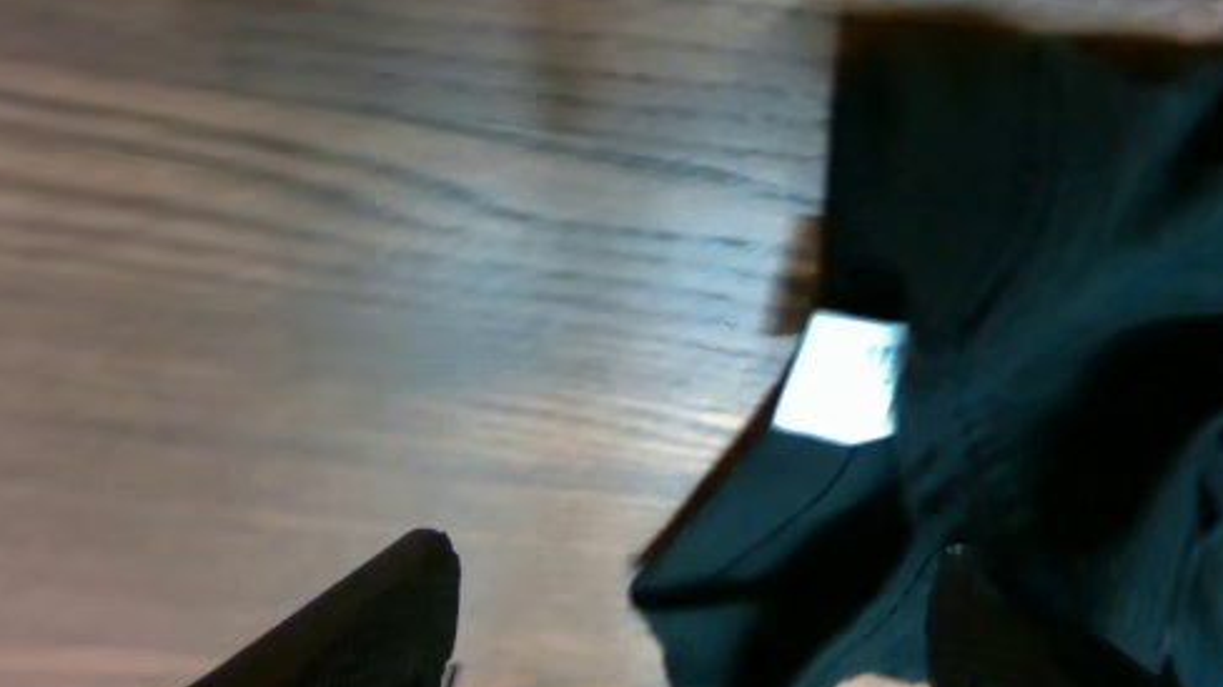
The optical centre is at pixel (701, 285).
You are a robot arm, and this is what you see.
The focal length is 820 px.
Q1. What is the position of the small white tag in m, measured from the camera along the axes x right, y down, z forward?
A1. (0.024, 0.018, 0.140)

